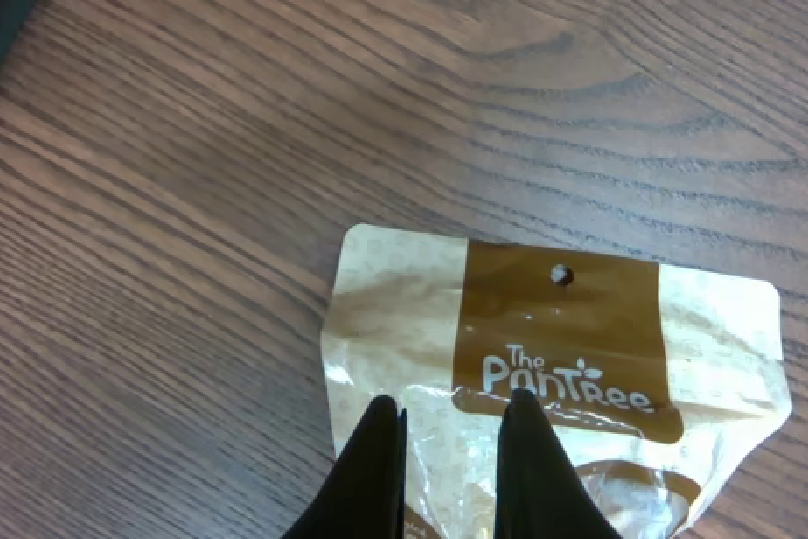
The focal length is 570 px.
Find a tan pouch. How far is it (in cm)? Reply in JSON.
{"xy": [637, 340], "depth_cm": 19.0}
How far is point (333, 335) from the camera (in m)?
0.184
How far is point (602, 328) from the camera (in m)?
0.190
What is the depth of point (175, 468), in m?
0.208
